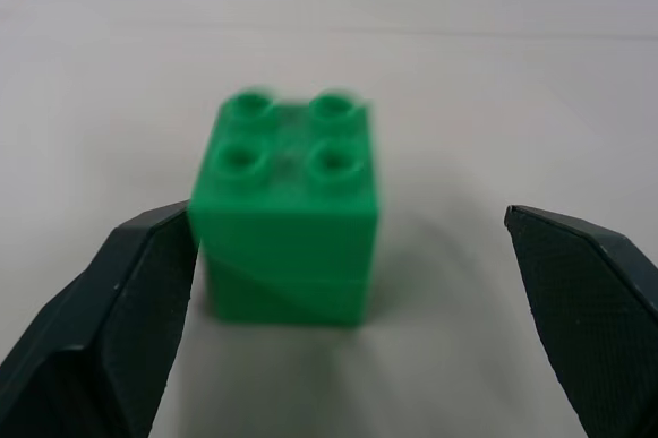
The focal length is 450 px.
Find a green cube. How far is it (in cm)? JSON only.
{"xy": [283, 206], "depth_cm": 7.8}
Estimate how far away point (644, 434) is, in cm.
6.0
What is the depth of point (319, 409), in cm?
9.0
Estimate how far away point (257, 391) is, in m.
0.091
